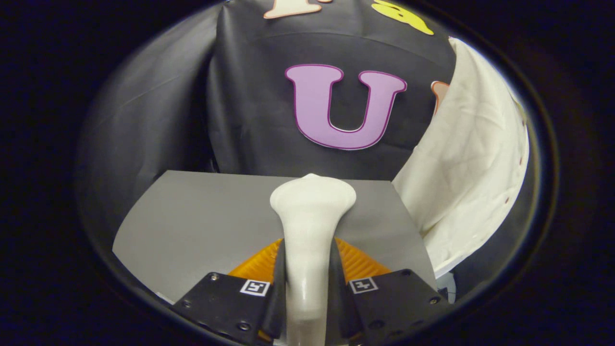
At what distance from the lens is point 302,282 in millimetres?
99

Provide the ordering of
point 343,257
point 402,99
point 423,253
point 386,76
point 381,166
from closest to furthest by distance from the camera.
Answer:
point 343,257
point 423,253
point 386,76
point 402,99
point 381,166

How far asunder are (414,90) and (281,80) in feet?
1.214

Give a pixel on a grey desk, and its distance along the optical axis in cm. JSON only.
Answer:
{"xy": [192, 216], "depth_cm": 19.1}

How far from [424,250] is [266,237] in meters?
0.224

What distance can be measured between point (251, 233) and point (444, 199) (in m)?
0.255

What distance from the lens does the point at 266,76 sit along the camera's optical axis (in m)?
0.322

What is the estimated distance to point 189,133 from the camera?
0.319m

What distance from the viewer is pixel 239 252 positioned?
15.7cm

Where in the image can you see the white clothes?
[471, 158]

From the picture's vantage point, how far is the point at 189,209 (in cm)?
20.1

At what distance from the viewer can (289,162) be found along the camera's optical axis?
1.736 ft

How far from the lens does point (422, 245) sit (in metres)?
0.166

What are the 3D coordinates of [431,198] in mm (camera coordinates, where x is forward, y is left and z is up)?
(170, -167, -31)

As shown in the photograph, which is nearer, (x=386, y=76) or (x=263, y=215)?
(x=263, y=215)

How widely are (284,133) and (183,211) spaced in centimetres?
36.7

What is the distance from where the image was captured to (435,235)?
16.1 cm

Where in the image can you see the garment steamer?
(310, 226)

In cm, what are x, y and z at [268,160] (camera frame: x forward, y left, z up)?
(51.7, 14.2, 7.4)

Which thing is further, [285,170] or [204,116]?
[285,170]
